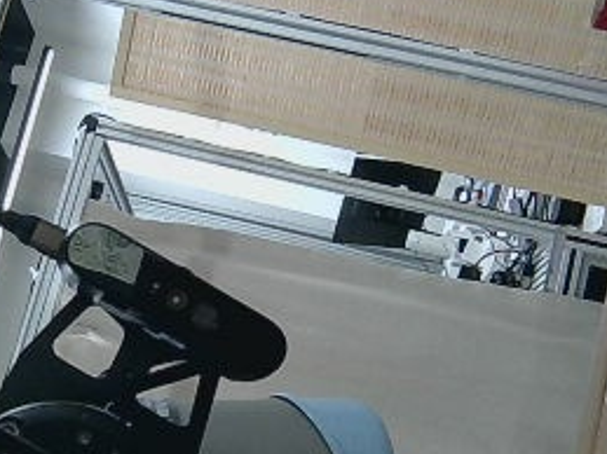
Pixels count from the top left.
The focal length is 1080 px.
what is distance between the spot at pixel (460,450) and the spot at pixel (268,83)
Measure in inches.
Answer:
30.0 inches
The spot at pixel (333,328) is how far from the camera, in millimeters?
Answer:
2042 millimeters
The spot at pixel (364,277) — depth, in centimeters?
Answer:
207.6 centimeters
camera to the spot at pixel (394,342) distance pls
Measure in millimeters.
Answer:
2035 millimeters
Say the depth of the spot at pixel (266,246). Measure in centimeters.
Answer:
209.7 centimeters
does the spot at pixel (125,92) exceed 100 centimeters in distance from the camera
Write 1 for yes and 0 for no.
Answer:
1
